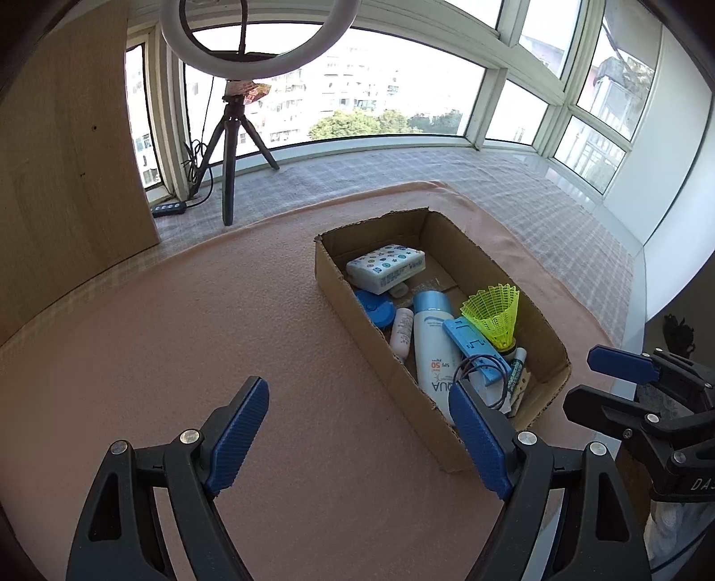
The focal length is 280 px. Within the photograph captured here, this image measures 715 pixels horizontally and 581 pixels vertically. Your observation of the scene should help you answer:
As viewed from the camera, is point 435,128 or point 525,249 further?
point 435,128

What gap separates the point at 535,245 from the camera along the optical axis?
0.460 m

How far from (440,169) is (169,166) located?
22.97 inches

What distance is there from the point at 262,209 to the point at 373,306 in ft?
0.811

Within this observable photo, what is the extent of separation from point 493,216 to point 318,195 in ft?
1.130

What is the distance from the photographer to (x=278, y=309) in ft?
0.929

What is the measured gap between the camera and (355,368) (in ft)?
0.842

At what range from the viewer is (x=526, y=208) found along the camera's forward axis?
1.858 ft

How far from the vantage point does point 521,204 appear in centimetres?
57.2

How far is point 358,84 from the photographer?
1.612 ft

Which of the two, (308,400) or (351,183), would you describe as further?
(351,183)

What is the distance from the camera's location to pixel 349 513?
0.573 ft

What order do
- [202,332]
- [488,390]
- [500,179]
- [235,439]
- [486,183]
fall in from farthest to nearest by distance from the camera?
[500,179] > [486,183] > [202,332] > [488,390] > [235,439]

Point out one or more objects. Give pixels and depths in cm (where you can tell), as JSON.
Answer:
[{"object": "wooden board", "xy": [68, 155]}, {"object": "pink cloth", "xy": [178, 357], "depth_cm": 23.0}, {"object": "tripod", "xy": [233, 147], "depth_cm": 32.2}, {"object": "small tube", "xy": [402, 330], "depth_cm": 26.9}, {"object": "tissue pack", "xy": [386, 266], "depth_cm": 28.0}, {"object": "yellow shuttlecock", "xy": [493, 313], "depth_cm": 27.2}]

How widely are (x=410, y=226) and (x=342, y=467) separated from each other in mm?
296

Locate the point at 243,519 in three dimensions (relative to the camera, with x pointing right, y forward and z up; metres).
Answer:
(-0.093, 0.156, -0.173)

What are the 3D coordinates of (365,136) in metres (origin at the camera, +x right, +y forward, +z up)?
(0.017, 0.623, 0.441)

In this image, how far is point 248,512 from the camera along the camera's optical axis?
16.1 centimetres
